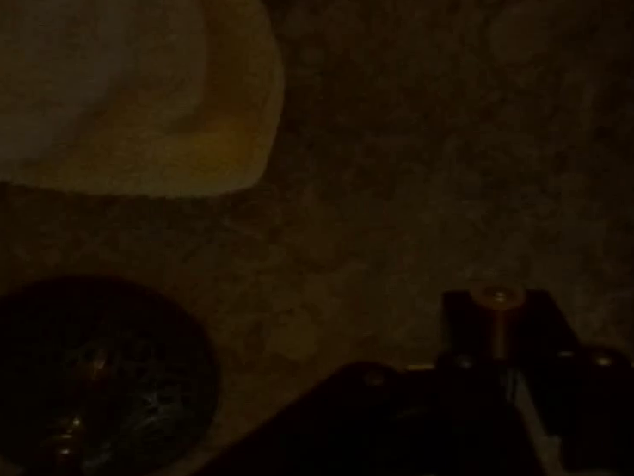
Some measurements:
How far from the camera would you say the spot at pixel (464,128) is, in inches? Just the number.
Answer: 9.1
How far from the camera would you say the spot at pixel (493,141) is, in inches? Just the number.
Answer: 9.2
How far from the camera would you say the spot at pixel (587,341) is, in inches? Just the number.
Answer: 10.8
